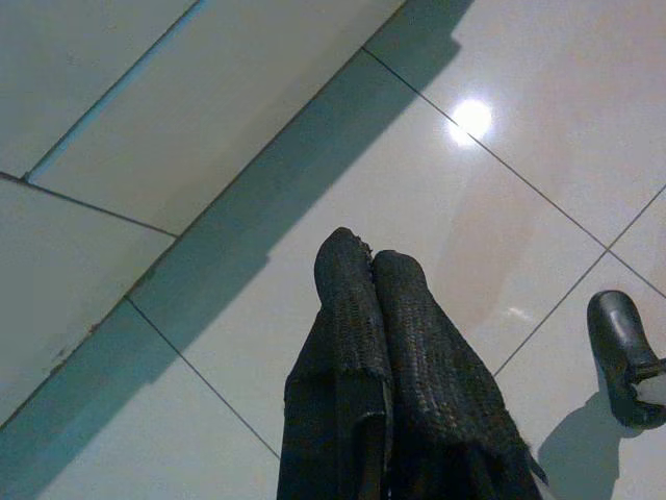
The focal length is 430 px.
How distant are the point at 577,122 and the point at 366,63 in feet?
1.190

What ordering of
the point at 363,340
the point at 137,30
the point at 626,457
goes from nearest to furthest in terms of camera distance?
the point at 363,340
the point at 137,30
the point at 626,457

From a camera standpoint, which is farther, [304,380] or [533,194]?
[533,194]

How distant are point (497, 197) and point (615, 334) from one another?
25.8cm

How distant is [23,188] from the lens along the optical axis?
359 millimetres

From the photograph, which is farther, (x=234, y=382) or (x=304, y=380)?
(x=234, y=382)

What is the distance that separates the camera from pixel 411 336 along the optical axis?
66mm

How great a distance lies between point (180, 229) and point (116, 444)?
0.344 meters

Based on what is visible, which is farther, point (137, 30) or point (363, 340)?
point (137, 30)

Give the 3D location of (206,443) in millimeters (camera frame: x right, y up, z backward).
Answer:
(-196, -293, -638)

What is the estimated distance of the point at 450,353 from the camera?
65 mm

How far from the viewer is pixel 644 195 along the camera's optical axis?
0.664m

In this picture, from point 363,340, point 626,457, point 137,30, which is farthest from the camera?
point 626,457

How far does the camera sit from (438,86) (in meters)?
0.713

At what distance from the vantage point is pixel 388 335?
67mm

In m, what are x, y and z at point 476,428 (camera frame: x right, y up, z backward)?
(0.019, -0.024, -0.056)

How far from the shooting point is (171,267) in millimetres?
693

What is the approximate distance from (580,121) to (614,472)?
0.529m

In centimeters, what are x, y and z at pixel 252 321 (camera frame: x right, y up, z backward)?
(-13.1, -11.3, -66.6)

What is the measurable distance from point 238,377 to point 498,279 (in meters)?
0.422

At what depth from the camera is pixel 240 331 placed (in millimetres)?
665

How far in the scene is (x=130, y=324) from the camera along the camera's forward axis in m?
0.684

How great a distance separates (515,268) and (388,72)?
38.6 cm
